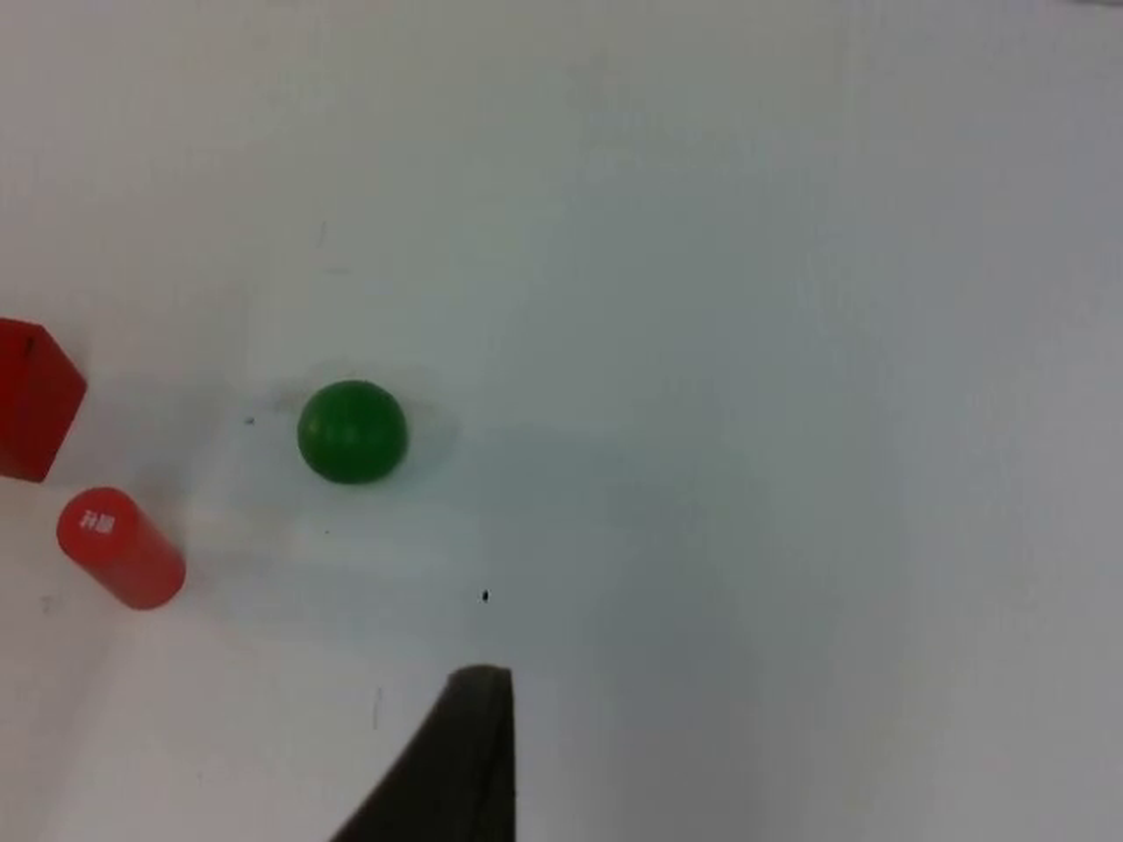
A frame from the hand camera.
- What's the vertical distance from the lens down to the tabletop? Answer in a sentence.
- The camera is 16.7 in above the tabletop.
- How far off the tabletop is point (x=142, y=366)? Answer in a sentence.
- Point (x=142, y=366) is 0.0 in above the tabletop.
